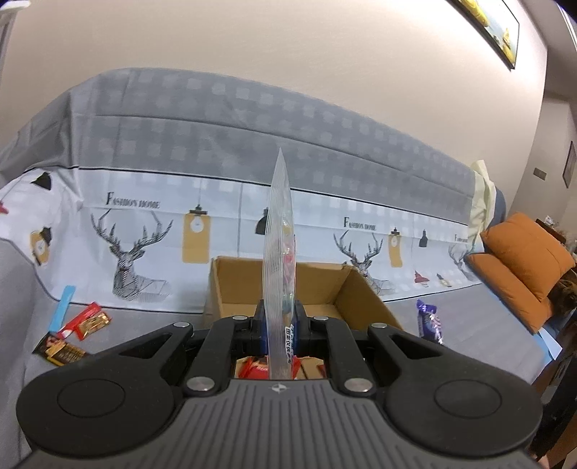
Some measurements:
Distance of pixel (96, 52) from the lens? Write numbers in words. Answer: Forty-eight centimetres.
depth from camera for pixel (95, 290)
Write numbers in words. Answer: Forty-two centimetres.
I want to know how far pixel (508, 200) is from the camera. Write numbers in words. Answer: One hundred forty centimetres.
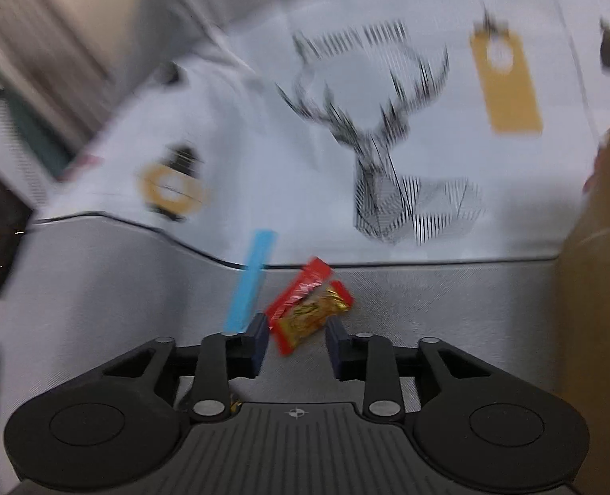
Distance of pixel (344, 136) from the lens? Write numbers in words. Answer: Twenty-nine centimetres.
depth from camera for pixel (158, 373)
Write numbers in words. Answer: Six centimetres.
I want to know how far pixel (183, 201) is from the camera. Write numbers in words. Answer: Twenty-five centimetres.
